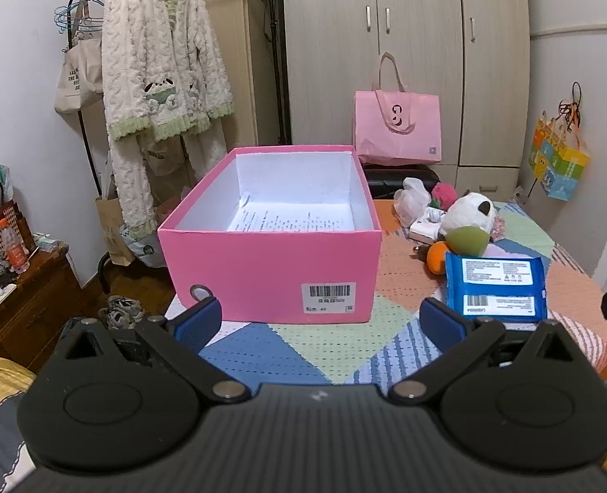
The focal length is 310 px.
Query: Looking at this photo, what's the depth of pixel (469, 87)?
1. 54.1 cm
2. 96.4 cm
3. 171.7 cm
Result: 2. 96.4 cm
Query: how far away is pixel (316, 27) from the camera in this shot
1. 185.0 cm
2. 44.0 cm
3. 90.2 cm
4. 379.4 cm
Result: 3. 90.2 cm
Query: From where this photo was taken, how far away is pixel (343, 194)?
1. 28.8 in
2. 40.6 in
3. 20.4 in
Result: 3. 20.4 in
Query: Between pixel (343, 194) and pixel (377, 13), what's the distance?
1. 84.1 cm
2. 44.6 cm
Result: 1. 84.1 cm
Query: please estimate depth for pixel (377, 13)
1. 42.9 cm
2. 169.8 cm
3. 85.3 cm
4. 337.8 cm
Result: 3. 85.3 cm
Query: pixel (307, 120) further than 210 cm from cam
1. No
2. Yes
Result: 1. No
